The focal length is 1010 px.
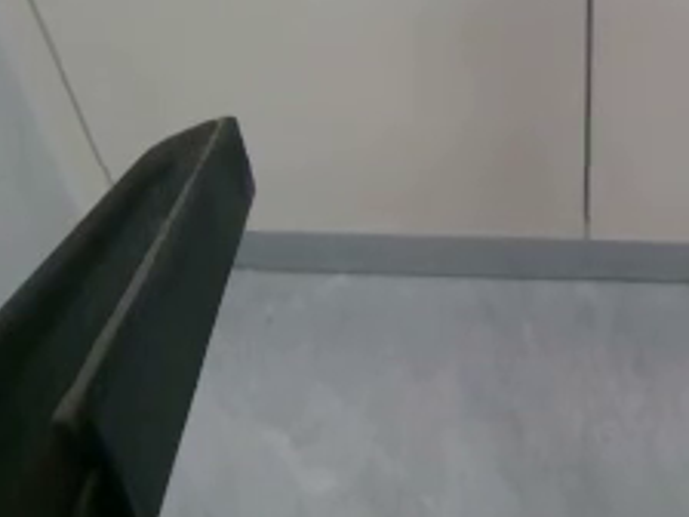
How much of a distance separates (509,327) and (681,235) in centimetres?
19.7

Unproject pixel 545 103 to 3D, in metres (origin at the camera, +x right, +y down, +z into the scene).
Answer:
(0.158, -0.123, 0.766)

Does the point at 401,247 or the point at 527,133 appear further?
the point at 401,247

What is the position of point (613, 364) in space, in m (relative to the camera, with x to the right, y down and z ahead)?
(0.253, 0.101, 0.914)

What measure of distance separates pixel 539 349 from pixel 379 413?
0.161 meters

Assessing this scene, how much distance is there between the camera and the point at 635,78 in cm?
73.0

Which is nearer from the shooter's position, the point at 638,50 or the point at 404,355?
the point at 638,50

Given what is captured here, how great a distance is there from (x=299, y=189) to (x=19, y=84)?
0.233 metres

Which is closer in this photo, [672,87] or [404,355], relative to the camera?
[672,87]

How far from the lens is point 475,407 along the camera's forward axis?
36.10 inches

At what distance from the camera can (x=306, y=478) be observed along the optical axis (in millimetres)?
904

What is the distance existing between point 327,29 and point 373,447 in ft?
1.242

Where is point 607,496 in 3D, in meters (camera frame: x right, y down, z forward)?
(0.224, 0.205, 0.836)

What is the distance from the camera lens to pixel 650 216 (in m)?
0.842

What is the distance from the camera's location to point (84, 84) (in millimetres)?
835

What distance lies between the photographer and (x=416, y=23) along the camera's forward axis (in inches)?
28.75

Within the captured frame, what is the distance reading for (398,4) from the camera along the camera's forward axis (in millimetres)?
719

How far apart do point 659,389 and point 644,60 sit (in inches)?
12.95

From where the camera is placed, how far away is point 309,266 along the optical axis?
1.046 metres

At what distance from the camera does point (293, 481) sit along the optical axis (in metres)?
0.904

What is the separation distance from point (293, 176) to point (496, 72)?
0.702 ft
